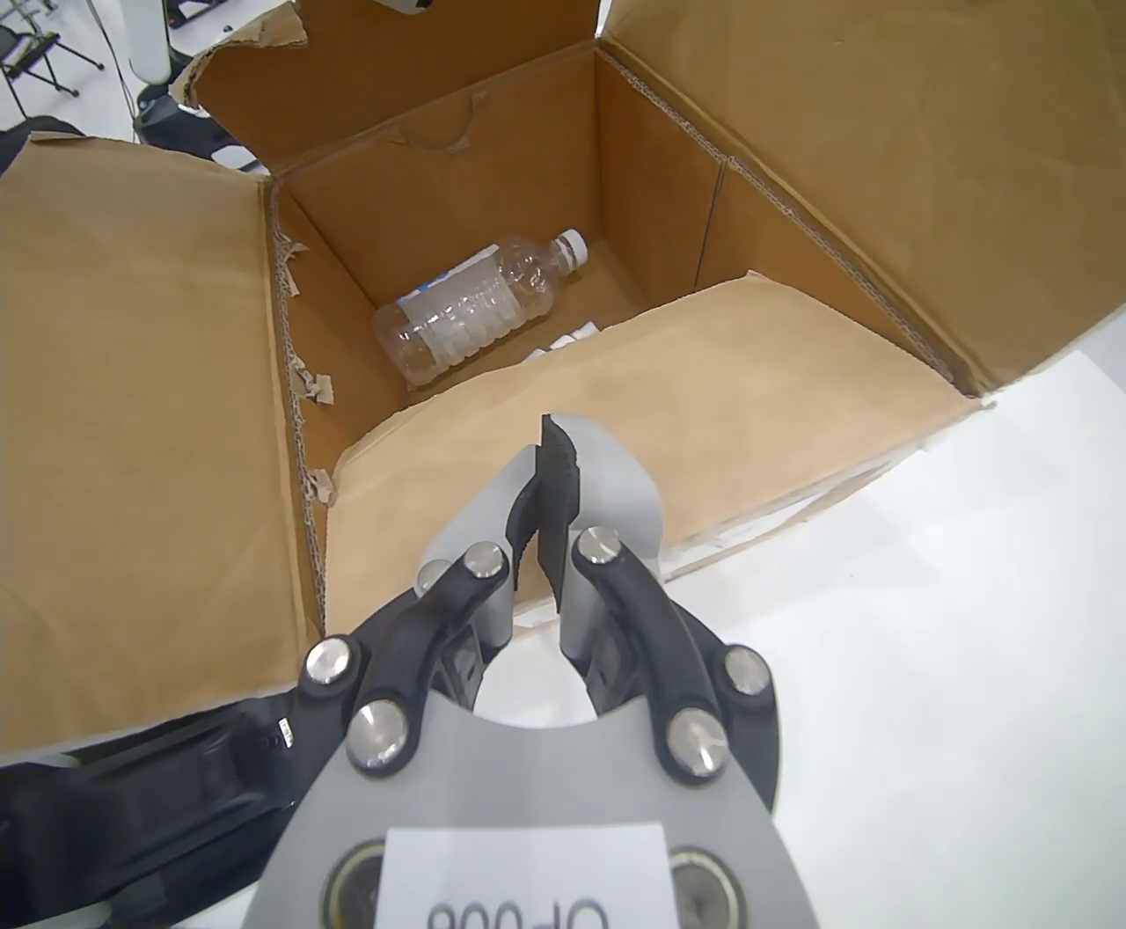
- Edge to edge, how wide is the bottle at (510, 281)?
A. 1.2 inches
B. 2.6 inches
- B
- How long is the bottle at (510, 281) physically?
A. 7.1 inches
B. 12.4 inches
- A
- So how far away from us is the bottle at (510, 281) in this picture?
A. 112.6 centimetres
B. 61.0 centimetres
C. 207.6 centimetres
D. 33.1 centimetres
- D
